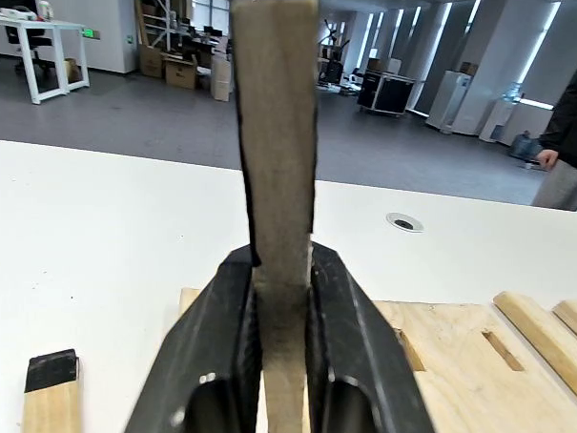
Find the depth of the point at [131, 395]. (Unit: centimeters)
17.5cm from the camera.
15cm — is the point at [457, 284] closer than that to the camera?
no
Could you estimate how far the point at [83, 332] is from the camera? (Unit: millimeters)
Its depth is about 206mm.
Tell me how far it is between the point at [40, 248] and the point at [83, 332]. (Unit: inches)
Straight line: 4.7in.
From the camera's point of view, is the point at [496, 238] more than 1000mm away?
no
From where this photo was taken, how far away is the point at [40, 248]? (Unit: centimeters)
27.1cm.
